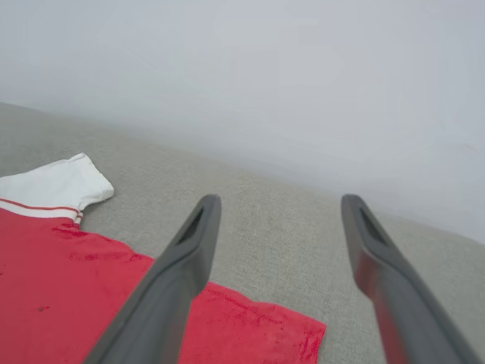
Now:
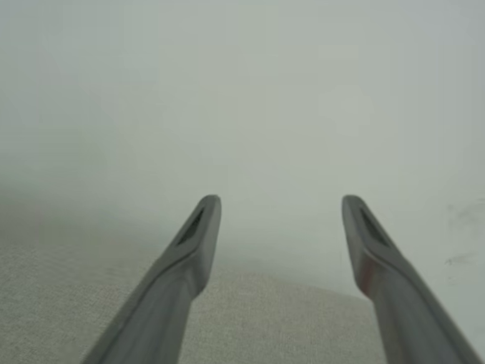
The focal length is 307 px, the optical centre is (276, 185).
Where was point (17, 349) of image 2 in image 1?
hidden
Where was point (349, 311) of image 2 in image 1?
[451, 246]
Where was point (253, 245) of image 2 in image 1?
[352, 182]
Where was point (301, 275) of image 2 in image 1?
[399, 213]
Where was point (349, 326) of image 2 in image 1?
[450, 259]
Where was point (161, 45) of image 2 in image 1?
out of view
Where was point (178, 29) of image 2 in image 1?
out of view
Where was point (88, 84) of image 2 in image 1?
[203, 33]
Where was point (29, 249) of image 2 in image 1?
[177, 178]
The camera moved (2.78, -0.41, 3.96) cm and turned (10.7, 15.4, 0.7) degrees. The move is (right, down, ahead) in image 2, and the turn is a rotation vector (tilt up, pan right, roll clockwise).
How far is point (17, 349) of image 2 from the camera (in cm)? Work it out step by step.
Match in image 1: hidden, so can't triangulate
Depth by eye ≈ 23.1 cm
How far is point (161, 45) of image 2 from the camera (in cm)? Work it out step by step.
Match in image 1: out of view, so can't triangulate
Depth by eye ≈ 46.6 cm
